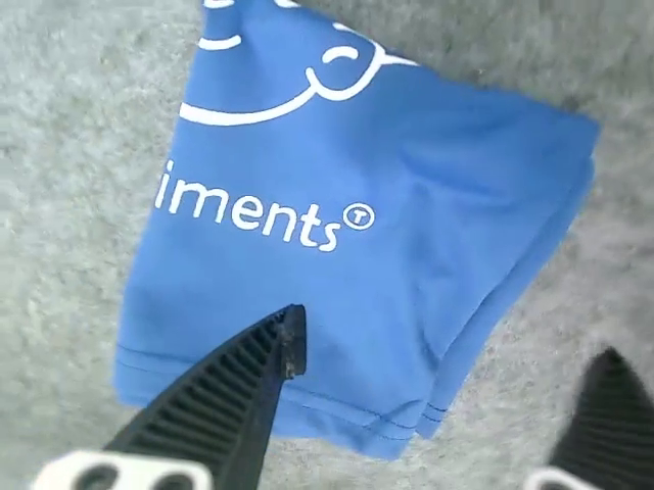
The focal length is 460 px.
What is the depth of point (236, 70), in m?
0.177
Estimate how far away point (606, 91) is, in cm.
17.2
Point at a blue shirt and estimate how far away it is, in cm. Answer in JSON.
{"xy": [410, 204], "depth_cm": 17.9}
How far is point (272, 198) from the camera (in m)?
0.193
